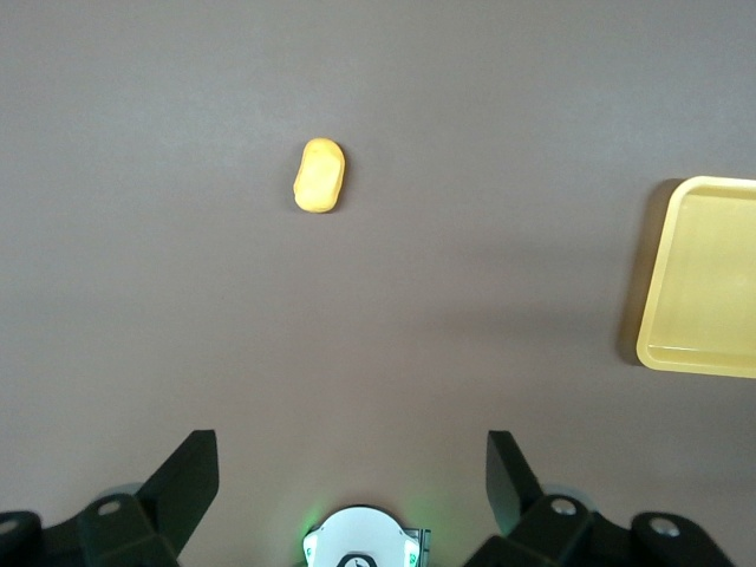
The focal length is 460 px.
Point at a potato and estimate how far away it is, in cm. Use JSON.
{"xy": [320, 176], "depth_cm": 56.6}
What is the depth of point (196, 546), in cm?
76.0
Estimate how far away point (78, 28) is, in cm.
58.4
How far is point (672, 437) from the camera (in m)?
0.673
